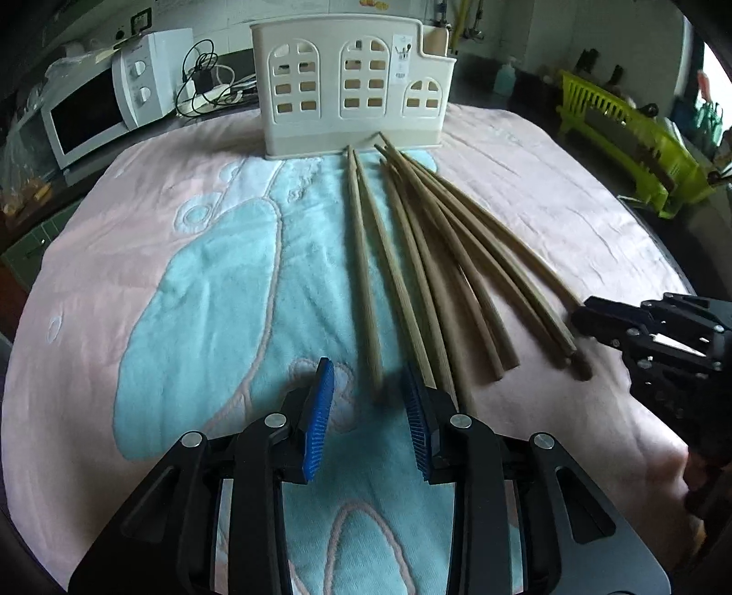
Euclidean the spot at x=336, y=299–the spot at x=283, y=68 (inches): 8.2
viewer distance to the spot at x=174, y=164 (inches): 9.9
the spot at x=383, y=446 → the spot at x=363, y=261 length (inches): 4.0
